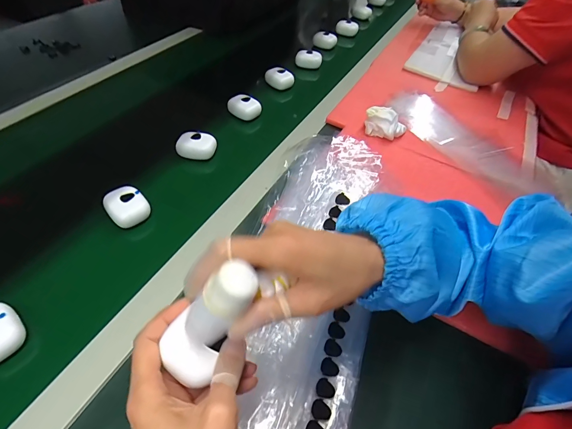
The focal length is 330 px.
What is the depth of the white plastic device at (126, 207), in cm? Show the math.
Edge pixels: (115, 189), (138, 224)
Actual size ≈ 5.5 cm
Size in the image = √((138 − 115)² + (224 − 189)²) = 42 px
Depth = focal length × actual size ÷ size in the image = 330 × 5.5 ÷ 42 = 43.2 cm
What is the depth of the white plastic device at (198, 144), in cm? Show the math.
Edge pixels: (175, 146), (217, 146)
Actual size ≈ 6.6 cm
Size in the image = 217 − 175 = 42 px
Depth = focal length × actual size ÷ size in the image = 330 × 6.6 ÷ 42 = 51.9 cm
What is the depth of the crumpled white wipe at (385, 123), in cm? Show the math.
Edge pixels: (364, 128), (406, 128)
Actual size ≈ 7.1 cm
Size in the image = 406 − 364 = 42 px
Depth = focal length × actual size ÷ size in the image = 330 × 7.1 ÷ 42 = 55.8 cm
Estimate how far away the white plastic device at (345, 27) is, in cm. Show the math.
Edge pixels: (335, 28), (358, 28)
Actual size ≈ 5.9 cm
Size in the image = 358 − 335 = 23 px
Depth = focal length × actual size ÷ size in the image = 330 × 5.9 ÷ 23 = 84.7 cm
